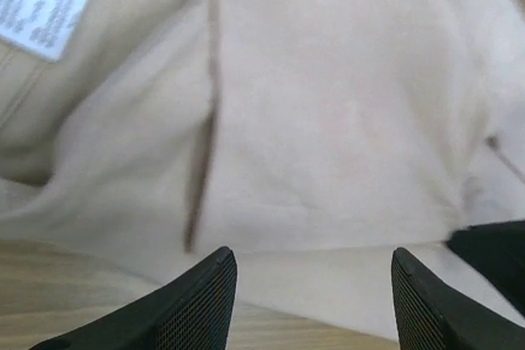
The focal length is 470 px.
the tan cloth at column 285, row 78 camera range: 23 cm
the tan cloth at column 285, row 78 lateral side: Left
